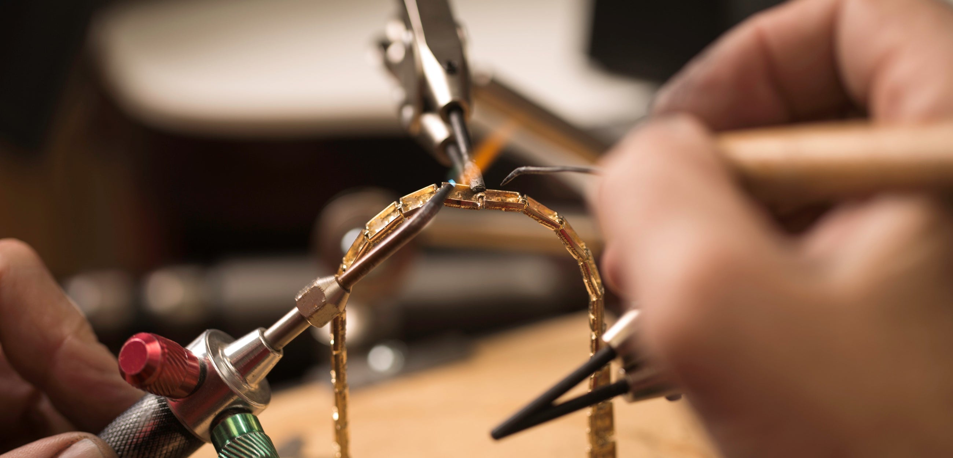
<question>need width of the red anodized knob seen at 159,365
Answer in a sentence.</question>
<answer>The red anodized knob seen at 159,365 is roughly 0.9 cm across.</answer>
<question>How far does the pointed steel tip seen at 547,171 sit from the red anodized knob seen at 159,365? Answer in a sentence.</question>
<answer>The vector from the red anodized knob seen at 159,365 to the pointed steel tip seen at 547,171 has a length of 7.8 cm.</answer>
